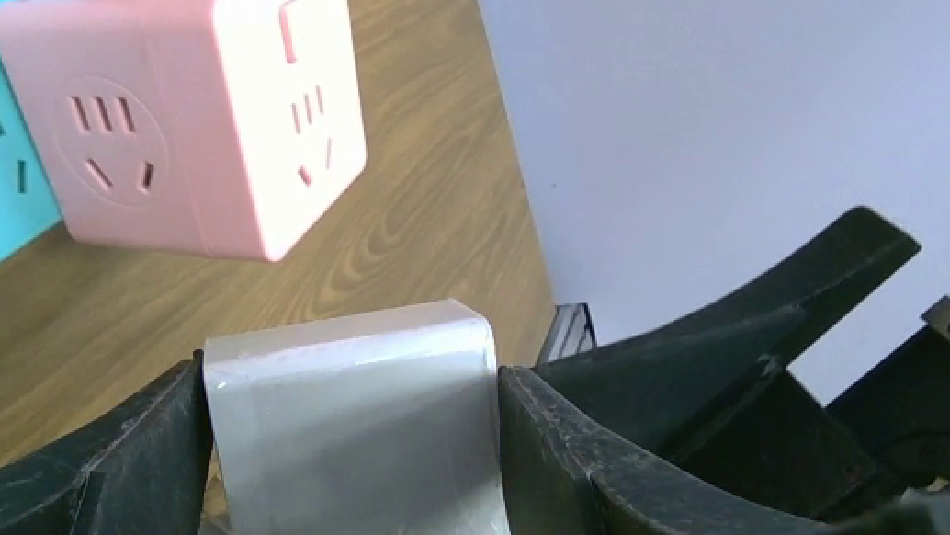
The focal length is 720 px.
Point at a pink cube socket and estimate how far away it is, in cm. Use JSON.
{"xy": [186, 91], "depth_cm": 14.4}
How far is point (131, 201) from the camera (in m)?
0.17
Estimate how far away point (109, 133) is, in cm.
15.7
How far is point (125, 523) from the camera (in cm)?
9.6
